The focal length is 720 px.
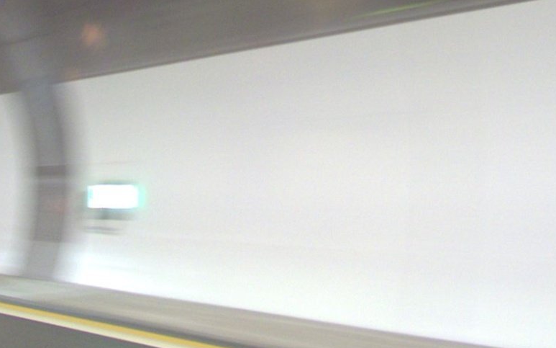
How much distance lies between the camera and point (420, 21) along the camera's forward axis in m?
6.96

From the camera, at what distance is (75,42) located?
33.9 ft

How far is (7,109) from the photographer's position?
39.8ft

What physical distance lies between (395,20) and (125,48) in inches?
164

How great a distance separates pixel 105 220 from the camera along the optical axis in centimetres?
1052

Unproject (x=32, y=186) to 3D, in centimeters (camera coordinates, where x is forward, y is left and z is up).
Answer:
(1196, 413, -20)

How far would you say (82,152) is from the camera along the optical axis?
10.9 metres

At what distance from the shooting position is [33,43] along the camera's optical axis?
10935mm

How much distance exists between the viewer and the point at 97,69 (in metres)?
10.3

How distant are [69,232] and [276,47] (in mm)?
4992

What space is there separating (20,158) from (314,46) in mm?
6553

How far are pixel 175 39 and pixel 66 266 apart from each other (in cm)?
405

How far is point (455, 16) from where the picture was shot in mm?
6696

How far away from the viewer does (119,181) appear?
10378mm

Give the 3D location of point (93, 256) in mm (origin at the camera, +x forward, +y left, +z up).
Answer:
(10554, 2727, -1172)

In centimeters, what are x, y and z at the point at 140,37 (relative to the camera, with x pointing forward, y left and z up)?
(947, 183, 176)
